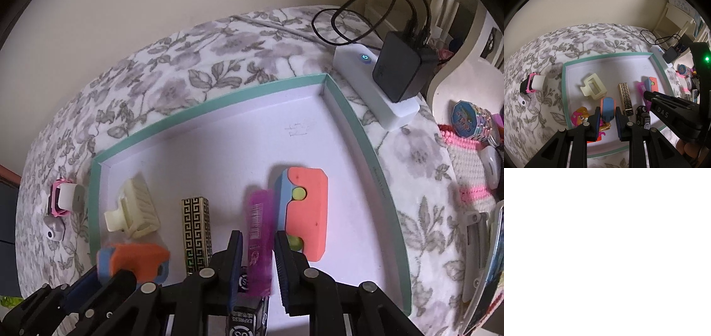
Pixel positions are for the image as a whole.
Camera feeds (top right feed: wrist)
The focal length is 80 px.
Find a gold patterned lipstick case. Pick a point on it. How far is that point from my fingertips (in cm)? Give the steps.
Where the fingertips would meet: at (607, 109), depth: about 13.1 cm
Gold patterned lipstick case: at (625, 99), depth: about 17.4 cm
Ahead = object depth - fingertip depth = 17.4 - 13.1 = 4.3 cm
Right of the fingertips: about 4.1 cm
Down from the fingertips: about -1.1 cm
Total distance = sqrt(ahead^2 + right^2 + down^2) = sqrt(4.3^2 + 4.1^2 + (-1.1)^2) = 6.0 cm
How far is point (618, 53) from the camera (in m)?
0.208
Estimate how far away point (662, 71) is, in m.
0.212
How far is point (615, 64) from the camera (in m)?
0.222
